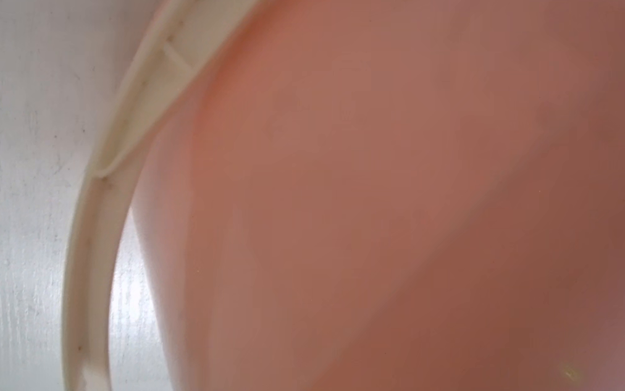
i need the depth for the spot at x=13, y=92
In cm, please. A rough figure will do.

~18 cm

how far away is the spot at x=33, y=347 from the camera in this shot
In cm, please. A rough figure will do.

~21 cm

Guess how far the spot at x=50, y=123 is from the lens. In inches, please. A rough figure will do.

~7 in

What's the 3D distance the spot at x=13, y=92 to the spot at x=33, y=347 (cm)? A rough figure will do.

~14 cm

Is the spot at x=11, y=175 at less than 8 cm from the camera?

No

